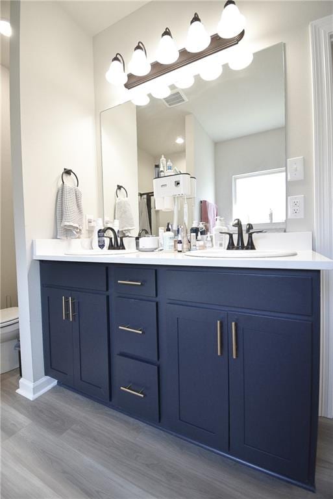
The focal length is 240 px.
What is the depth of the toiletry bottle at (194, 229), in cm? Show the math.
Endpoints: (197, 221), (195, 238)
Physical size ~ 10.9 cm
Apparent size = sqrt((197 - 195)**2 + (238 - 221)**2) = 17 px
Distance = focal length * physical size / apparent size = 240 * 10.9 / 17 = 153.9 cm
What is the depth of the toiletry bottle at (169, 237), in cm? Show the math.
Endpoints: (168, 222), (168, 251)
Physical size ~ 20.0 cm
Apparent size = 251 - 222 = 29 px
Distance = focal length * physical size / apparent size = 240 * 20.0 / 29 = 165.5 cm
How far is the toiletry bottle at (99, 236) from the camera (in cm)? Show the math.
Endpoints: (98, 218), (98, 249)
Physical size ~ 23.9 cm
Apparent size = 249 - 218 = 31 px
Distance = focal length * physical size / apparent size = 240 * 23.9 / 31 = 185.0 cm
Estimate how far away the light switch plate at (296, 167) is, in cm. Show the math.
Endpoints: (295, 157), (295, 181)
Physical size ~ 13.0 cm
Apparent size = 181 - 157 = 24 px
Distance = focal length * physical size / apparent size = 240 * 13.0 / 24 = 130.0 cm
